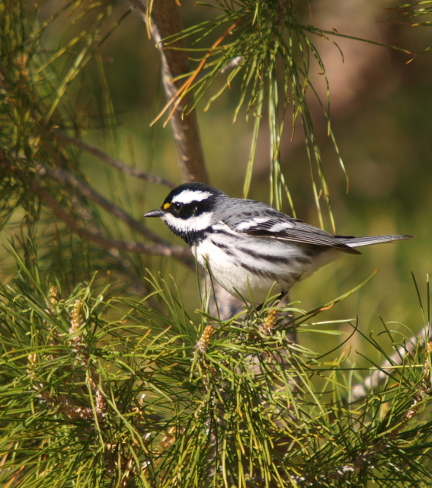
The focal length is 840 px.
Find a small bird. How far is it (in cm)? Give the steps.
Location: (251, 240)
Endpoints: (144, 215), (409, 238)
Span in the image = √((409 - 144)² + (238 - 215)²) = 266 px
Physical span ≈ 12.1 cm
Depth = focal length · physical span / span in the image = 840 · 12.1 / 266 = 38.2 cm
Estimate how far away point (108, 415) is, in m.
0.266
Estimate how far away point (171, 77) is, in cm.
35.3
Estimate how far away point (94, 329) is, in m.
0.270
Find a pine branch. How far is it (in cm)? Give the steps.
Location: (112, 243)
Endpoints: (33, 188), (194, 268)
Span in the image = √((194 - 33)² + (268 - 188)²) = 180 px
Physical span ≈ 7.9 cm
Depth = focal length · physical span / span in the image = 840 · 7.9 / 180 = 36.9 cm
